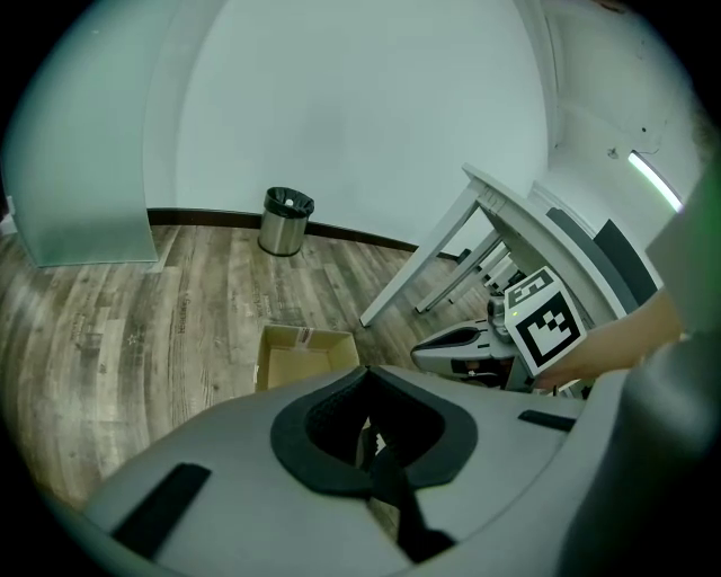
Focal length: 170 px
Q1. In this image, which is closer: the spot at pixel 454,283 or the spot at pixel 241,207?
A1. The spot at pixel 241,207

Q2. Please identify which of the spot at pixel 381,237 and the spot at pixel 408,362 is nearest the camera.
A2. The spot at pixel 408,362

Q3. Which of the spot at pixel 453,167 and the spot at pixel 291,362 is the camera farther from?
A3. The spot at pixel 453,167

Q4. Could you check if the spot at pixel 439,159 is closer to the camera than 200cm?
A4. Yes

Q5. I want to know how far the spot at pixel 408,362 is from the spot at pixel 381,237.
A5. 107.1cm

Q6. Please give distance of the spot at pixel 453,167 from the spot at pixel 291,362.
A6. 172.7cm

